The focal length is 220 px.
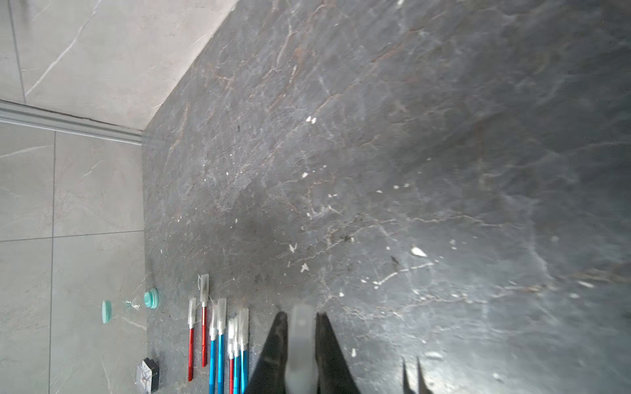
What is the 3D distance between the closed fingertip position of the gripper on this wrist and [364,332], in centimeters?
11.7

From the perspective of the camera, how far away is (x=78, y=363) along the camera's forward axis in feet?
1.79

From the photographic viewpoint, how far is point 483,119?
0.14 meters

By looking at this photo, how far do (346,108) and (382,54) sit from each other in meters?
0.05

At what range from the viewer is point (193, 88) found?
0.42 m

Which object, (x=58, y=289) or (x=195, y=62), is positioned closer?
(x=195, y=62)

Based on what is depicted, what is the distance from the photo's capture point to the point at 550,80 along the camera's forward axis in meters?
0.12

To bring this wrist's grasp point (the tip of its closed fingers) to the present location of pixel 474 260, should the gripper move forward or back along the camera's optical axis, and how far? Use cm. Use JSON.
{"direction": "forward", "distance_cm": 4.4}

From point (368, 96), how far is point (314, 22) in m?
0.10

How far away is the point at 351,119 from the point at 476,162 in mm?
99

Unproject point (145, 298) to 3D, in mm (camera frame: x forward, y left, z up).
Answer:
(534, 381, -228)

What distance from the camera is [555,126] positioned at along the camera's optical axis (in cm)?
11.7

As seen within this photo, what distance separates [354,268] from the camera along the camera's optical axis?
0.633 feet

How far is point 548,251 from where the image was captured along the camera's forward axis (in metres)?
0.12

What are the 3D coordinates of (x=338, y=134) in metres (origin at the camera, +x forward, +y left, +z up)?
(0.205, -0.033, 0.055)

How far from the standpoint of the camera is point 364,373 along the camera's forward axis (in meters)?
0.18

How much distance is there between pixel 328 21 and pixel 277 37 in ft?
0.24

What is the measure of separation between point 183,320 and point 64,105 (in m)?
0.57

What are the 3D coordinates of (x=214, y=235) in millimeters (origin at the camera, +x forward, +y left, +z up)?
(354, 142, -57)

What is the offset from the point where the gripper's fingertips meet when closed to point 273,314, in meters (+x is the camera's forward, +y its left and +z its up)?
(0.164, 0.036, -0.078)

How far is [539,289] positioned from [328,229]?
0.459 ft

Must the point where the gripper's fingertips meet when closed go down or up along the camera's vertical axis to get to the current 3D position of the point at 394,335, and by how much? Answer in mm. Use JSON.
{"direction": "down", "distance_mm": 48}

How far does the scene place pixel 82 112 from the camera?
577 mm

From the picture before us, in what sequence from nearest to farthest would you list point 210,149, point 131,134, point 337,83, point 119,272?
point 337,83 → point 210,149 → point 119,272 → point 131,134

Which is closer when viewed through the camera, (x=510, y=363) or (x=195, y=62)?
(x=510, y=363)

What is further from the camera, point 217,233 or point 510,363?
point 217,233

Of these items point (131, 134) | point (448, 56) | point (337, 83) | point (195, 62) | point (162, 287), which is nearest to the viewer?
point (448, 56)
